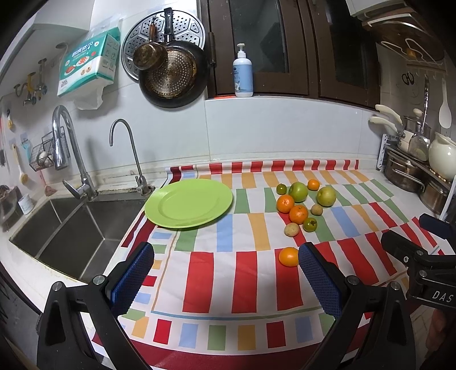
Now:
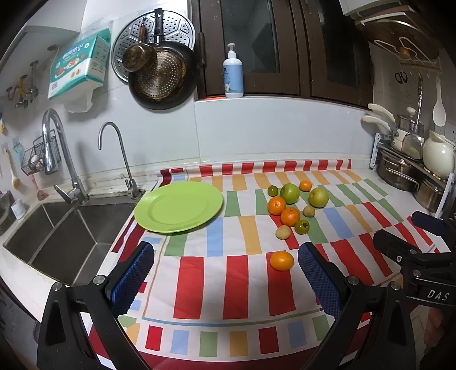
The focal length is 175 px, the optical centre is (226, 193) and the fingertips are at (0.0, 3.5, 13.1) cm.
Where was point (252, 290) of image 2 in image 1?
[260, 285]
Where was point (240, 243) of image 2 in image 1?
[249, 239]
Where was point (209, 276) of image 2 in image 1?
[219, 271]
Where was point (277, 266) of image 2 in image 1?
[286, 262]
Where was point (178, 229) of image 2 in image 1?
[188, 225]
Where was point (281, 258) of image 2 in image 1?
[290, 254]
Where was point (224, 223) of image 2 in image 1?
[234, 220]
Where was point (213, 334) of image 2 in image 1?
[221, 327]
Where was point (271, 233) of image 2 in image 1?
[280, 230]
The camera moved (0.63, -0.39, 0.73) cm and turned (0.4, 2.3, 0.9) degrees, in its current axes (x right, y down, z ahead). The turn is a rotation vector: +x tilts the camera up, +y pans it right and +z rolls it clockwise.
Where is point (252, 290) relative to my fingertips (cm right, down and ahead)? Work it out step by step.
Match in image 1: (260, 285)
Lens distortion: too large to triangulate
Depth by eye ≈ 22.8 cm
Right of the camera ≈ 3.8 cm
Down from the camera ≈ 14.2 cm
Offset = (right, down, depth) - fingertips = (3.8, 14.2, 22.8) - (0.0, 3.5, 13.1) = (3.8, 10.7, 9.7) cm
Between the fingers? no
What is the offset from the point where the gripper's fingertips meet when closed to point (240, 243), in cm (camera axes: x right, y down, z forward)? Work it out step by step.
Match in image 1: (249, 239)
Lens distortion: small
Corrected for the turn = (249, 239) rotated by (-0.4, -2.3, -0.9) degrees = (243, 240)
Disparity in x = 243 - 240 = 3 px, too small to triangulate
Depth by eye ≈ 31.3 cm
Right of the camera ≈ 2.6 cm
Down from the camera ≈ 9.2 cm
Offset = (right, down, depth) - fingertips = (2.6, 9.2, 31.3) - (0.0, 3.5, 13.1) = (2.6, 5.7, 18.2) cm
Between the fingers? no
